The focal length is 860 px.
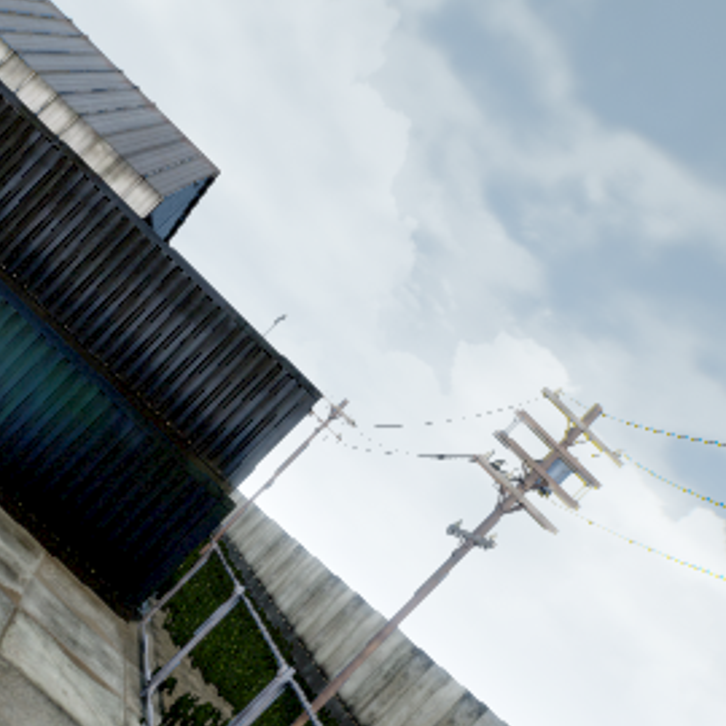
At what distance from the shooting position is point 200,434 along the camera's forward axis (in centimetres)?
1806

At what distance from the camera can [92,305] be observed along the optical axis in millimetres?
17563

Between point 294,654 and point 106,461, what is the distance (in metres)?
20.3

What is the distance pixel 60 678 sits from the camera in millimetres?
9683

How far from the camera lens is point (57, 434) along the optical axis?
48.8 feet

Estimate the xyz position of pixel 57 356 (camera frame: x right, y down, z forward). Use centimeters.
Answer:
(-554, -12, 1493)

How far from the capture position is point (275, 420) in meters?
18.5

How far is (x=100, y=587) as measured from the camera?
15.0 m

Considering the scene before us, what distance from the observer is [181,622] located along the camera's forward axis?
786 inches

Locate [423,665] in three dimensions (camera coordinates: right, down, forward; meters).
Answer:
(1.66, 8.96, 25.47)

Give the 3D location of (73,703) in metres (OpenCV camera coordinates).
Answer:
(-3.39, 4.04, 9.38)

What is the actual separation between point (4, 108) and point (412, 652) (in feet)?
62.8

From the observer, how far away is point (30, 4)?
49.0 metres

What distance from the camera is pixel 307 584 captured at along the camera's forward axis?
125 ft
